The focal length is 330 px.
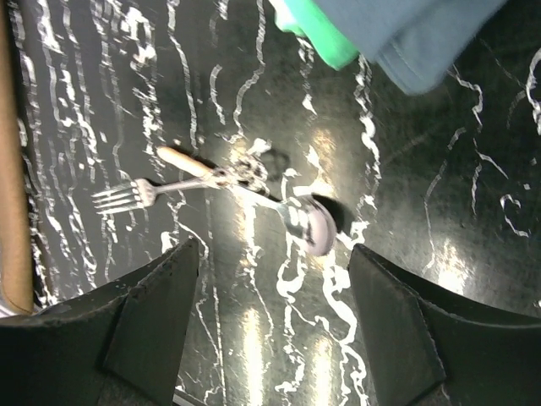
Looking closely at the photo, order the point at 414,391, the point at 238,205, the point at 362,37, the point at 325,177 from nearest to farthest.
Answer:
the point at 414,391 → the point at 362,37 → the point at 325,177 → the point at 238,205

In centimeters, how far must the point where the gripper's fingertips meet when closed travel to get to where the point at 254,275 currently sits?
13.1

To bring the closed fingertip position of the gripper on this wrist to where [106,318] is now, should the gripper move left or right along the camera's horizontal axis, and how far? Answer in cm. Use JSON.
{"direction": "left", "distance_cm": 3.5}

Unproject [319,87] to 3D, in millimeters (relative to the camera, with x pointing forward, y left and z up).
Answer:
(203, -28, 73)

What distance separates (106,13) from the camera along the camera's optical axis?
27.8 cm

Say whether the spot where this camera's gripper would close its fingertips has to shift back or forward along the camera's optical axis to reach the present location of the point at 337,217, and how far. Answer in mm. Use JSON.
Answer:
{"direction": "forward", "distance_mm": 72}

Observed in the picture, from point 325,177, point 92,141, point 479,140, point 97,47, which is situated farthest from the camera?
point 92,141

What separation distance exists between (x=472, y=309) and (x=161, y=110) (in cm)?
26.7

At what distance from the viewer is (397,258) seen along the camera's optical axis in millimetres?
208

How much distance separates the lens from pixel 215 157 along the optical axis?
0.854 ft

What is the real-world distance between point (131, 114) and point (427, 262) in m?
0.268

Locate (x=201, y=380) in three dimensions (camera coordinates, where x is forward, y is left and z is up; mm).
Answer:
(356, 78, -188)

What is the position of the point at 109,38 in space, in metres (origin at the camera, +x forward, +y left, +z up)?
(0.284, 0.143, 0.146)

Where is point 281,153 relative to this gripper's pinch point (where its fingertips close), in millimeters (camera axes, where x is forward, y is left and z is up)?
(80, -7, 56)

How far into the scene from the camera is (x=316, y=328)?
0.256 meters

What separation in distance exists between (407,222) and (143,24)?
0.814 feet

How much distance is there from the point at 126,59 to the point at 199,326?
0.257 metres

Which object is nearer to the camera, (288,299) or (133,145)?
(288,299)

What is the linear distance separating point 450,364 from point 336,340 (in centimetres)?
19.9

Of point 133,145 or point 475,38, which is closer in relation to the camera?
point 475,38

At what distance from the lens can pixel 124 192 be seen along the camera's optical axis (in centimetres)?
33.3

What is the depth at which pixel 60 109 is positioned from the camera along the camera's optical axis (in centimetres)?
35.1

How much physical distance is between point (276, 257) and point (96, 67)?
0.790 feet

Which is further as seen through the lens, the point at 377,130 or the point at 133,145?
the point at 133,145

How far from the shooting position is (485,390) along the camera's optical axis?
0.058 metres

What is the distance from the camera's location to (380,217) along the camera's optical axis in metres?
0.206

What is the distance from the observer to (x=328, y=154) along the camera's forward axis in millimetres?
212
